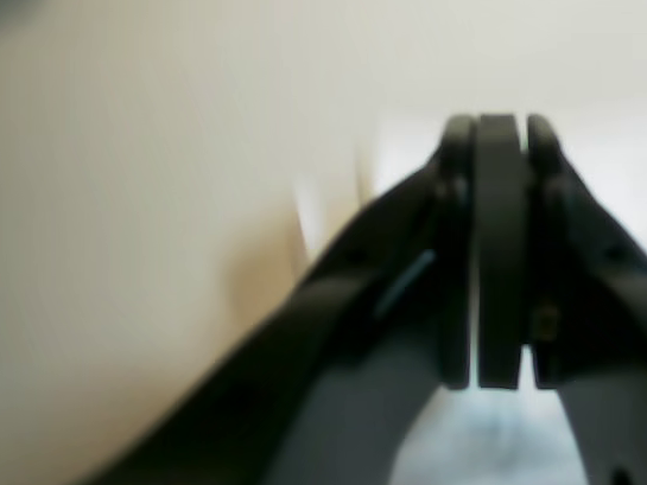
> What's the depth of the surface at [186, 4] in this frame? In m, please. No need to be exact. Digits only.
0.29
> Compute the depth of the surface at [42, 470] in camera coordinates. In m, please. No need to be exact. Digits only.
0.20
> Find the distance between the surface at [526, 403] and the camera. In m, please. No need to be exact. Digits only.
0.16
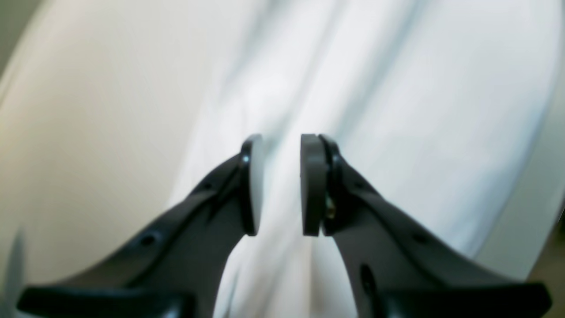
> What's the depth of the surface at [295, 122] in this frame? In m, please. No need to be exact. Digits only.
0.19
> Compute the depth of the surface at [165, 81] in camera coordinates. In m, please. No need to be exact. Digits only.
0.24
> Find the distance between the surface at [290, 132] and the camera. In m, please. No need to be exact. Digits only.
0.19
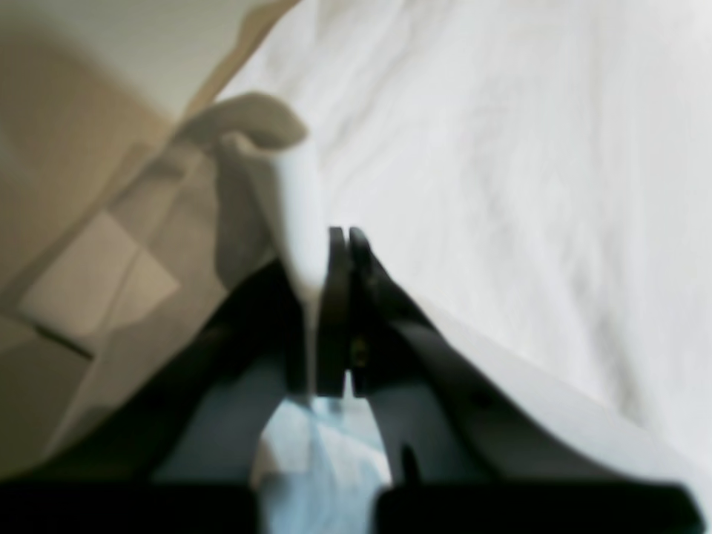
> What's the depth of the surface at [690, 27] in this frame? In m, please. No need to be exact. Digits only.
0.25
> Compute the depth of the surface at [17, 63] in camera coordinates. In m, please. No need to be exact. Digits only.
0.10
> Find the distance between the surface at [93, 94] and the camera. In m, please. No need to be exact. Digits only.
0.11
